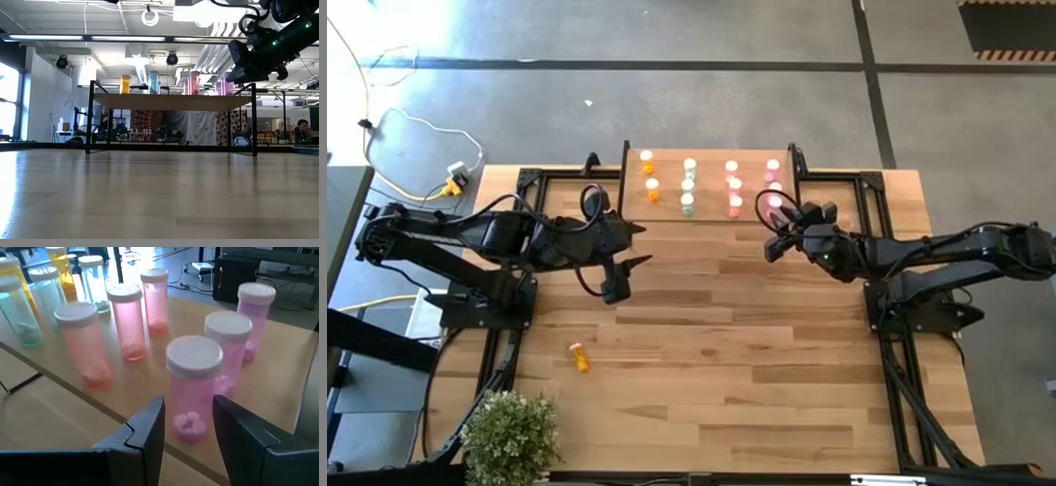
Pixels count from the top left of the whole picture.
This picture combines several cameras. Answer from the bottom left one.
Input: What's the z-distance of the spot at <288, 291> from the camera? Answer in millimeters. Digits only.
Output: 2802
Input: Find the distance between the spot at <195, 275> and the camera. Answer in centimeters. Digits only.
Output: 340.9
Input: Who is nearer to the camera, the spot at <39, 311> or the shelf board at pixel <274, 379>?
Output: shelf board at pixel <274, 379>
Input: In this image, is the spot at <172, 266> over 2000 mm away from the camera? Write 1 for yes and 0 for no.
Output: 1
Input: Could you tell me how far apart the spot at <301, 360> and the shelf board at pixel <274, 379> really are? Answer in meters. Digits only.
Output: 0.043
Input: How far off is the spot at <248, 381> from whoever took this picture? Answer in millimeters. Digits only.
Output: 173
